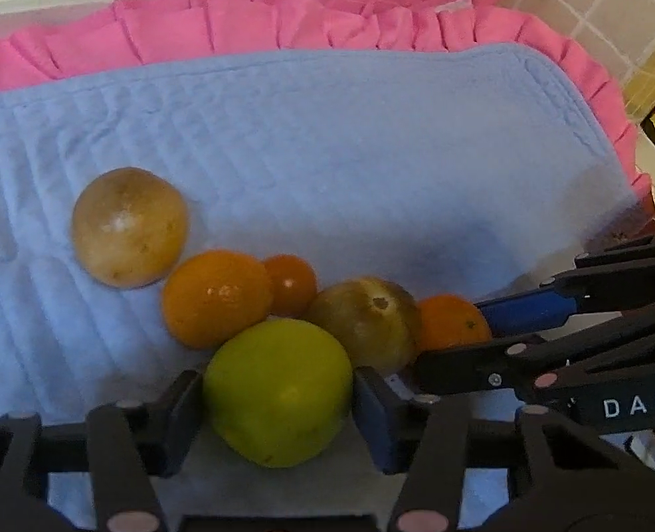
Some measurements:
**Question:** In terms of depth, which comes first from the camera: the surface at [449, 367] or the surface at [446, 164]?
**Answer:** The surface at [449, 367].

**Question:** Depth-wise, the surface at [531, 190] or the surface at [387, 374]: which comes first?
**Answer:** The surface at [387, 374].

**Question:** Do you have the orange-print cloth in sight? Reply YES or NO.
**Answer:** NO.

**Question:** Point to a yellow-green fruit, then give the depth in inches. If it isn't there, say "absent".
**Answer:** [278, 391], 5.2 inches

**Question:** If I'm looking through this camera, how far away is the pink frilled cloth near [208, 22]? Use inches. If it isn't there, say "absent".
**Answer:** 11.1 inches.

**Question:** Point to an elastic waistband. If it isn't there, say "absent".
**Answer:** absent

